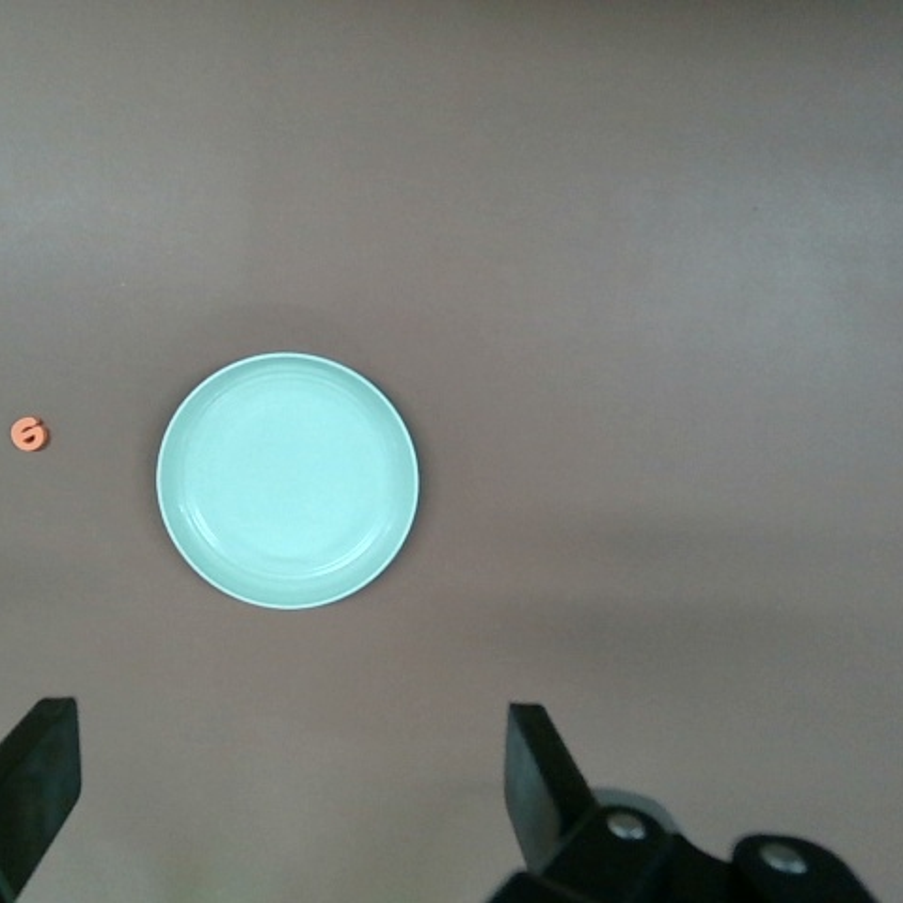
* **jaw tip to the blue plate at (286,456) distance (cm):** 41
